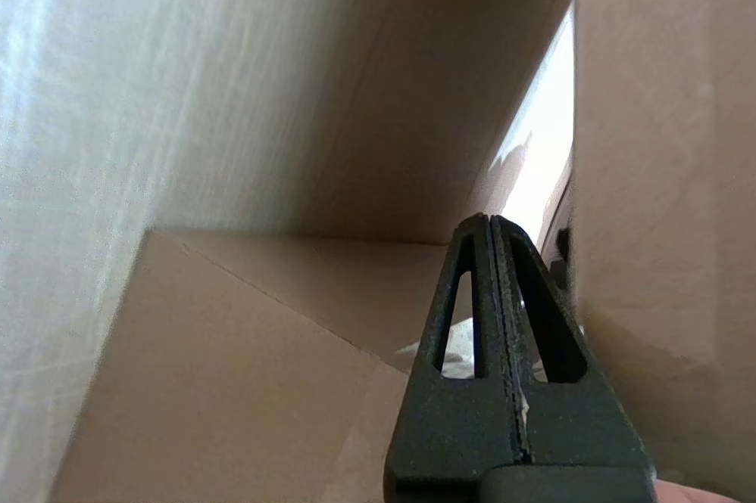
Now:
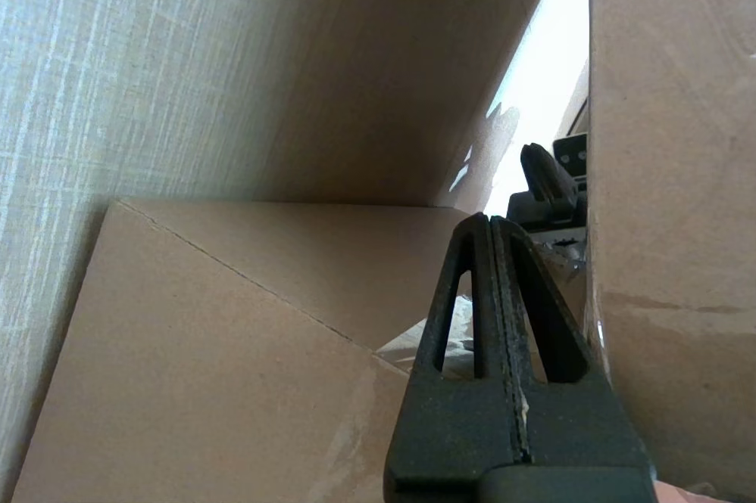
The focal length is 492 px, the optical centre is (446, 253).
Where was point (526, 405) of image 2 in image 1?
on the gripper
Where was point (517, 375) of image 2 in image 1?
on the gripper
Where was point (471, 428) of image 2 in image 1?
on the gripper
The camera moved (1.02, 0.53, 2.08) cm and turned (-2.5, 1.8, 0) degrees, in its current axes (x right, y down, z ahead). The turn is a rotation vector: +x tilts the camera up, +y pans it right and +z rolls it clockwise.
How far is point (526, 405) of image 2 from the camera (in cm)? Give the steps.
Match in image 1: it moves with the camera, so can't triangulate
Estimated depth: about 7.5 cm
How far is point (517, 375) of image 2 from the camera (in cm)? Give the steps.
Match in image 1: it moves with the camera, so can't triangulate
Estimated depth: about 8.1 cm
